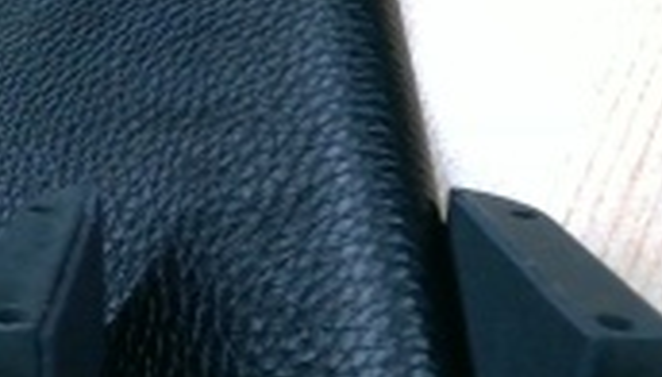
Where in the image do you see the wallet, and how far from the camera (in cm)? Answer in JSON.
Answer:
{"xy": [148, 75], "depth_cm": 11.5}

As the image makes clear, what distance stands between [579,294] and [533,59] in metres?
0.063

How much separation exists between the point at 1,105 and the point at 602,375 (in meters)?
0.093

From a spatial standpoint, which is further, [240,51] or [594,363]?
[240,51]

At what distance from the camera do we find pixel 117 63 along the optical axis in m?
0.119

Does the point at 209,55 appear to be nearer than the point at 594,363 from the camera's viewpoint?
No

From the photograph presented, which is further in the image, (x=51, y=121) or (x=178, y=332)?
(x=51, y=121)

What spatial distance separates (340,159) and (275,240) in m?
0.012

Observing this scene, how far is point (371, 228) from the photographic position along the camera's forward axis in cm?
9.3

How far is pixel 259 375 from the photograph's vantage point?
8.7 centimetres

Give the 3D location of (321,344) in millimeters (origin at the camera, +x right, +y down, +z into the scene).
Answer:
(-1, 16, 87)

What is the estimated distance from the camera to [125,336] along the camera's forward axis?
0.093 meters

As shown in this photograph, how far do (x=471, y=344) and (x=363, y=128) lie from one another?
0.092 ft

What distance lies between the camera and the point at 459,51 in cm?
13.5

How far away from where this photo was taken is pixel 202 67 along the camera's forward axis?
11.2 cm

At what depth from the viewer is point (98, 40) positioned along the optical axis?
12.4 centimetres

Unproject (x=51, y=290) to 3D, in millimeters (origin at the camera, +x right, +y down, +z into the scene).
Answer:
(-25, 9, 72)

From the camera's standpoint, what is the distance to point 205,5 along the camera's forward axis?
12.0 centimetres
